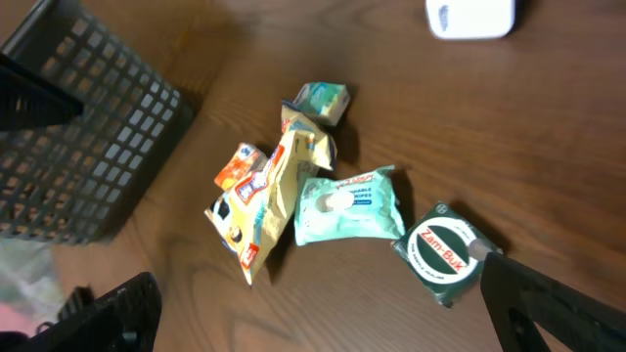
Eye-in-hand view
1. If a robot sorting these two by position mixed up its rule and ordered them right-to-left instead of left-to-right, which comes first, the yellow packet at pixel column 248, row 214 or the pale green packet at pixel column 346, row 209?
the pale green packet
2. Suppose the picture is reflected across a vertical line. Would the yellow packet at pixel column 248, row 214 then sit to the left or right of the pale green packet at pixel column 346, row 209?
right
